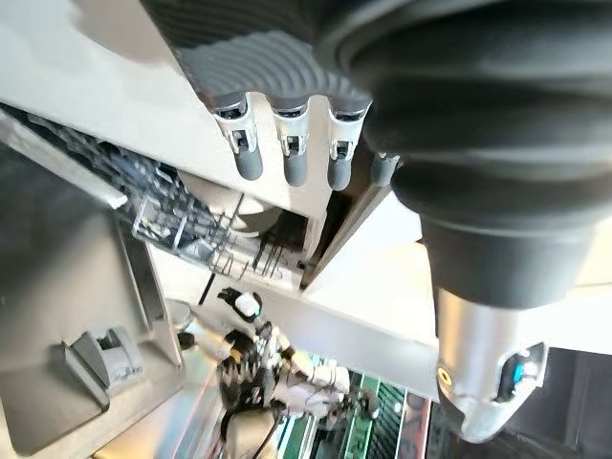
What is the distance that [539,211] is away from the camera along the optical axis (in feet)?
0.236

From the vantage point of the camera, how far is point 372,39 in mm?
66

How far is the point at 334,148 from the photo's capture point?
18.0 centimetres

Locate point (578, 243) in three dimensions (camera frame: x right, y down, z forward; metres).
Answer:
(0.073, -0.001, 0.083)

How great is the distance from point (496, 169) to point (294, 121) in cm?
12.4

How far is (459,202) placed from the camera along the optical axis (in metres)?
0.081

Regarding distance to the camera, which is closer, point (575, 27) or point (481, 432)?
point (575, 27)

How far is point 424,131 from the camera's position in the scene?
72 millimetres

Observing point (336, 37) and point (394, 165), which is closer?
point (336, 37)

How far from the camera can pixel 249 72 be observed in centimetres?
10.0

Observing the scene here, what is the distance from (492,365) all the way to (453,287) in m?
0.042

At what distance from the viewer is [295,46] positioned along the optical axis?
0.087 metres

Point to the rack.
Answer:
(192, 234)

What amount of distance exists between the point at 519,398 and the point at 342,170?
0.163 meters

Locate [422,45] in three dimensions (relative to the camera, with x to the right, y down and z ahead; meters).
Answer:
(0.022, -0.040, 0.060)

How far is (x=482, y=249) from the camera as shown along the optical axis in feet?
0.294

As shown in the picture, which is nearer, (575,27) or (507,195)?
(575,27)
